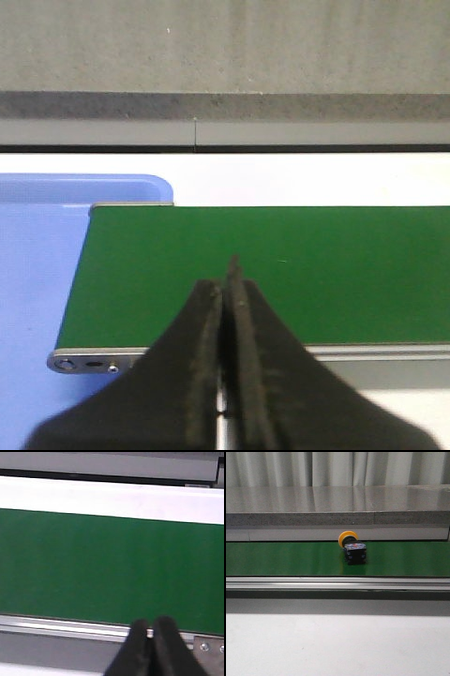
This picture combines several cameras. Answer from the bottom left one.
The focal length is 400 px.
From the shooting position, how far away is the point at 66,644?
1.285 ft

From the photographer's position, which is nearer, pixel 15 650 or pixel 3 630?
pixel 3 630

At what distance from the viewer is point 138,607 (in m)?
0.35

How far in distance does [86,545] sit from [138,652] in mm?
326

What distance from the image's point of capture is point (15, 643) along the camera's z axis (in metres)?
0.40

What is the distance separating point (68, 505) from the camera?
1.940 ft

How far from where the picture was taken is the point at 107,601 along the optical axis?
1.168ft

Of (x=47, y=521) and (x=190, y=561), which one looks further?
(x=47, y=521)

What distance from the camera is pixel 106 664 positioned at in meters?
0.38

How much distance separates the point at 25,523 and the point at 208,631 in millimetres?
236

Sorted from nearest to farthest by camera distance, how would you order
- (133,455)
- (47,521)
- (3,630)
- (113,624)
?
(113,624) < (3,630) < (47,521) < (133,455)

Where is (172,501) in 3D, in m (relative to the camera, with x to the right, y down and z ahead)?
(0.089, -0.093, 0.586)

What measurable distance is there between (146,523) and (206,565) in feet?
0.29

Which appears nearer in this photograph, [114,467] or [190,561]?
[190,561]

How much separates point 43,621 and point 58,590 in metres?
0.03

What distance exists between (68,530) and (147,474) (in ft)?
0.75

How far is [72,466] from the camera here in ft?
2.05

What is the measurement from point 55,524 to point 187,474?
25.2 centimetres

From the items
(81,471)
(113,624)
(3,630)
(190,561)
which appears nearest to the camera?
(113,624)

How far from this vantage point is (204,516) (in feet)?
1.81

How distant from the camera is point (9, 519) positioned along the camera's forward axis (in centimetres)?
45.7

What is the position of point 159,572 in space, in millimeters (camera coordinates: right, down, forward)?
(45, 8, 378)

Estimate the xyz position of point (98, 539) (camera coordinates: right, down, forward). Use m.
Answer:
(-0.013, -0.026, 0.420)
